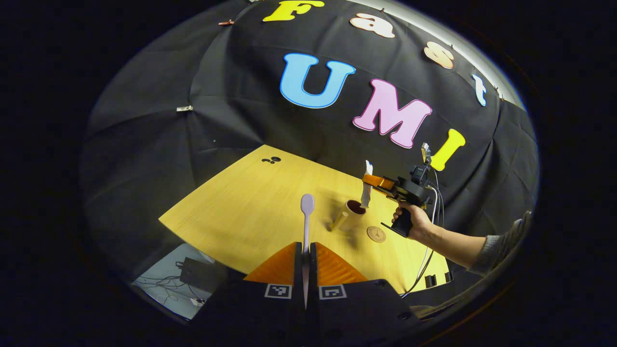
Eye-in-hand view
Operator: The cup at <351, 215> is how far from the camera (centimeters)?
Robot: approximately 46.6 cm
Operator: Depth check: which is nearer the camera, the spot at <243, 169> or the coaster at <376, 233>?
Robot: the coaster at <376, 233>
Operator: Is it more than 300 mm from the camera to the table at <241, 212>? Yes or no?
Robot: yes
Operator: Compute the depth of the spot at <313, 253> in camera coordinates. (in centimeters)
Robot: approximately 11.6 cm
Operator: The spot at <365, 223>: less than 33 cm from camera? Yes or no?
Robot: no
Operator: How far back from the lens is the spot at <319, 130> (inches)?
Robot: approximately 29.8 in
